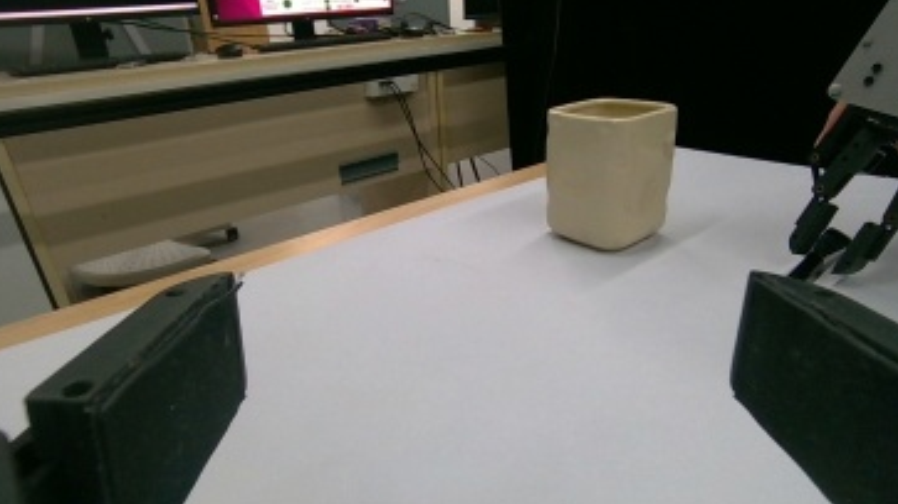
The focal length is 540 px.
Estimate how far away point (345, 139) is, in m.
1.62
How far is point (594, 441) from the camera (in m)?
0.25
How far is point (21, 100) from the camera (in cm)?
111.2
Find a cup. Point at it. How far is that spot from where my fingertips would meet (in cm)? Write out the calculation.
Where the fingertips would meet: pixel (474, 297), depth: about 11.4 cm
Cup: pixel (612, 134), depth: about 39.1 cm
Forward = object depth - fingertip depth = 39.1 - 11.4 = 27.7 cm
Right of the fingertips: about 12.4 cm
Down from the fingertips: about -10.1 cm
Total distance = sqrt(forward^2 + right^2 + down^2) = sqrt(27.7^2 + 12.4^2 + (-10.1)^2) = 32.0 cm
